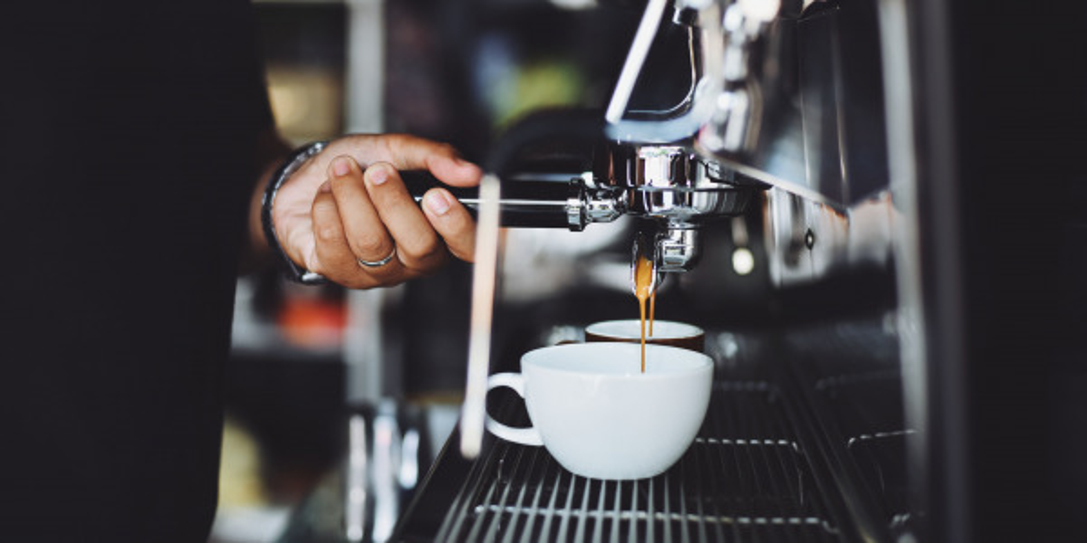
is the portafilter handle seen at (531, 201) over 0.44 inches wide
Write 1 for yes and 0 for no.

1

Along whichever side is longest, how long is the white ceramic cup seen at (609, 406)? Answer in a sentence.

The true length of the white ceramic cup seen at (609, 406), not its pixel size, is 4.0 inches.

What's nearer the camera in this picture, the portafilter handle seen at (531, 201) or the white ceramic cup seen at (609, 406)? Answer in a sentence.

Between the white ceramic cup seen at (609, 406) and the portafilter handle seen at (531, 201), the nearer to the camera turns out to be the white ceramic cup.

